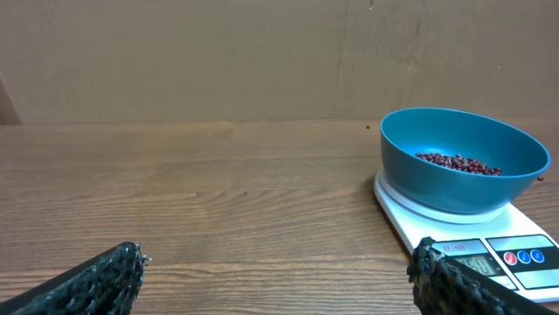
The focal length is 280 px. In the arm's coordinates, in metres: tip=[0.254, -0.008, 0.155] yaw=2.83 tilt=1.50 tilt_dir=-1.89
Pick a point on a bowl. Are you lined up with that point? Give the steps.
Bowl: at (463, 157)
Where the gripper would land, going straight down: below the image
Gap right in the image ≈ 0.248 m
Gap up in the image ≈ 0.261 m
Image right, in the arm's axes = (cos(yaw), sin(yaw)) = (cos(2.83), sin(2.83)) = (-0.952, 0.307)
Image up, in the arm's axes = (-sin(yaw), cos(yaw)) = (-0.307, -0.952)
Move = gap right × image right + gap up × image up = 0.248 × (-0.952, 0.307) + 0.261 × (-0.307, -0.952) = (-0.316, -0.172) m
Goal = tip + move = (0.254, -0.008) + (-0.316, -0.172) = (-0.062, -0.180) m
Length of the move = √((-0.316)² + (-0.172)²) = 0.360 m
Lined up (within 0.02 m)? 0.360 ≥ 0.02, so no
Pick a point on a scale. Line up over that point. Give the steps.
Scale: at (489, 255)
Where the gripper would land, going straight down: below the image
Gap right in the image ≈ 0.213 m
Gap up in the image ≈ 0.128 m
Image right, in the arm's axes = (cos(yaw), sin(yaw)) = (cos(2.83), sin(2.83)) = (-0.952, 0.307)
Image up, in the arm's axes = (-sin(yaw), cos(yaw)) = (-0.307, -0.952)
Move = gap right × image right + gap up × image up = 0.213 × (-0.952, 0.307) + 0.128 × (-0.307, -0.952) = (-0.242, -0.056) m
Goal = tip + move = (0.254, -0.008) + (-0.242, -0.056) = (0.012, -0.064) m
Length of the move = √((-0.242)² + (-0.056)²) = 0.248 m
Lined up before the move (within 0.02 m)? 0.248 ≥ 0.02, so no
